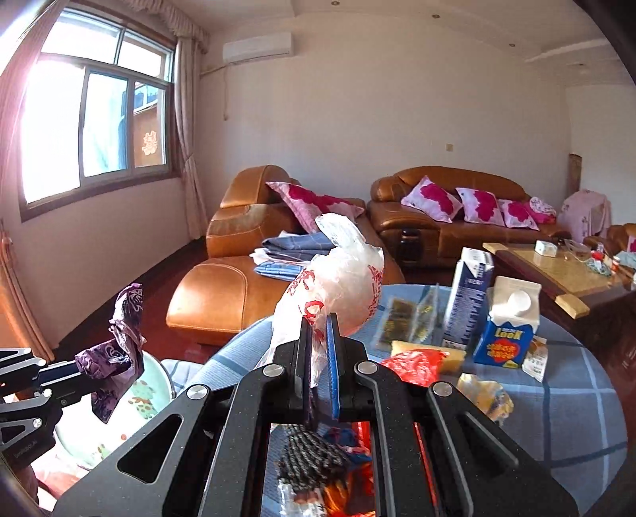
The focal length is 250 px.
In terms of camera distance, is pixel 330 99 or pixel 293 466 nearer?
pixel 293 466

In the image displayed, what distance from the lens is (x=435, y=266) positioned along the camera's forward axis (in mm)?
1780

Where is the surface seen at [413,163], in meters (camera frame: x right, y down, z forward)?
(1.083, -1.071, 2.389)

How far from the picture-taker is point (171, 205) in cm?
212.7

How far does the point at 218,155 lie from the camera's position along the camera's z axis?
2.443 m

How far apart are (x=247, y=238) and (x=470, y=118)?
9.318 ft

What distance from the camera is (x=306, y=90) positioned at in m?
2.165

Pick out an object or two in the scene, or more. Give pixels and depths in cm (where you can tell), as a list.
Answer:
- coffee table (565, 271)
- yellow sponge (453, 360): 22.7 cm
- blue checked cloth (565, 406)

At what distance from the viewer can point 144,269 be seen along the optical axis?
1745mm

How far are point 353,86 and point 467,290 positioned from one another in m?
2.694

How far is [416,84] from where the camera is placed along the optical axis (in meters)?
2.050

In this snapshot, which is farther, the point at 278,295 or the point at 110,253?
the point at 110,253

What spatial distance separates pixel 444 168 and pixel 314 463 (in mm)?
2733

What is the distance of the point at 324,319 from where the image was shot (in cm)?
11.8

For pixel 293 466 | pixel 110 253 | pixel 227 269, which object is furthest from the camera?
pixel 110 253

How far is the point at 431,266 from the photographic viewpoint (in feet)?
5.848

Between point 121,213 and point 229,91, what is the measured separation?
5.849 ft

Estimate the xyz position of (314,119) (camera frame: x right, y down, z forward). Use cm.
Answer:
(-0.7, -149.4, 229.1)
